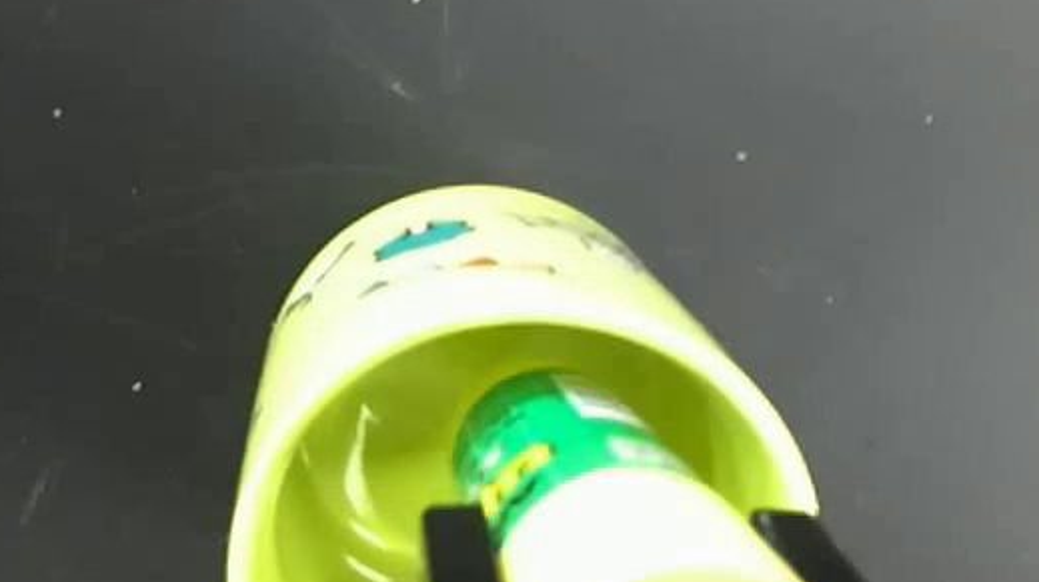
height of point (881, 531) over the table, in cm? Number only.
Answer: 0.0
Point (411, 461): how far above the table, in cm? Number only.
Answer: 5.7
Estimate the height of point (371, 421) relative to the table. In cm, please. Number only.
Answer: 5.5
